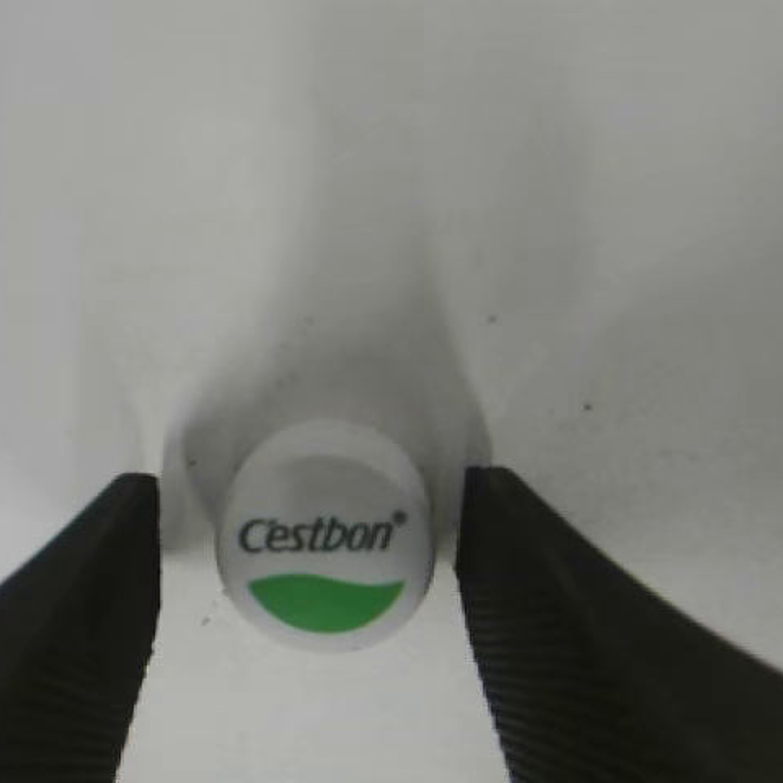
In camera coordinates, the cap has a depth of 10.0 centimetres.
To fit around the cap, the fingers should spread 2.8 centimetres.
